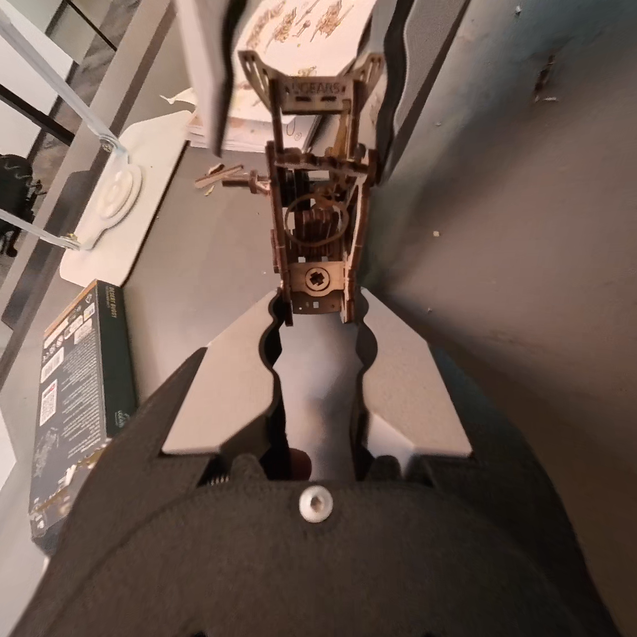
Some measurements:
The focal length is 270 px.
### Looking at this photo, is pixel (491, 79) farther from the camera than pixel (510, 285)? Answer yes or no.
Yes.

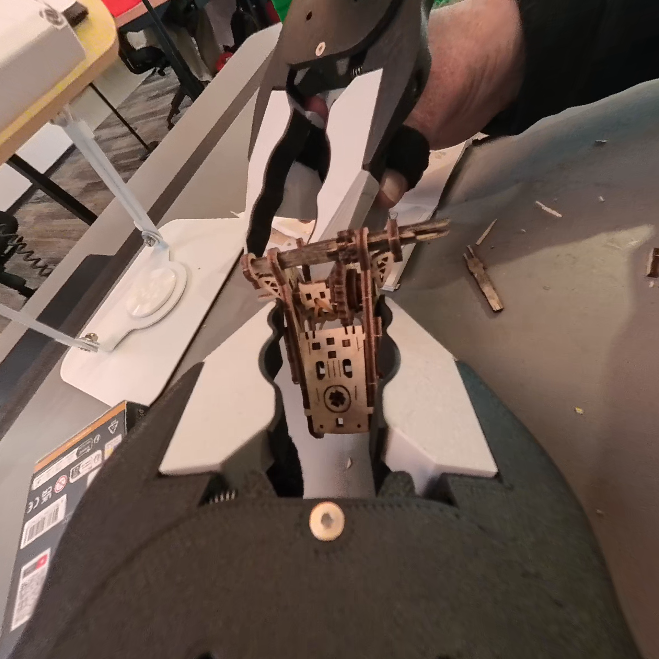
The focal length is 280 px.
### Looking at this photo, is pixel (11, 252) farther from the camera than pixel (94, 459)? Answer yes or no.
Yes.

